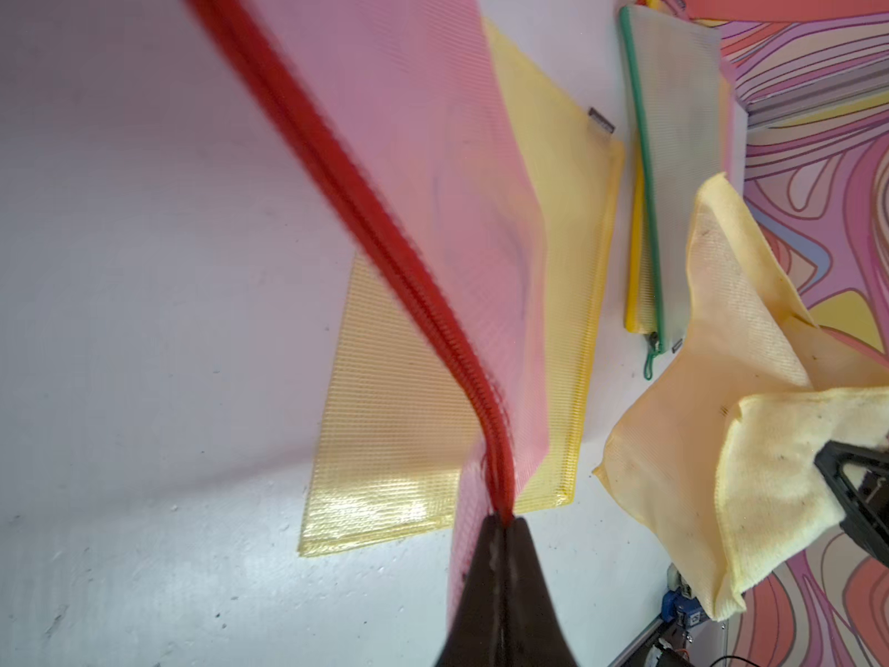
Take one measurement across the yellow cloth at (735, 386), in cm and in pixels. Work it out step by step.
Physical span ≈ 17.9 cm
Endpoints: (611, 494), (812, 321)
Span in pixels = √((812 - 611)² + (494 - 321)²) = 265 px
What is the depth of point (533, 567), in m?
0.07
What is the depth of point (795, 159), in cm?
62.5
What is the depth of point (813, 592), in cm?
59.9
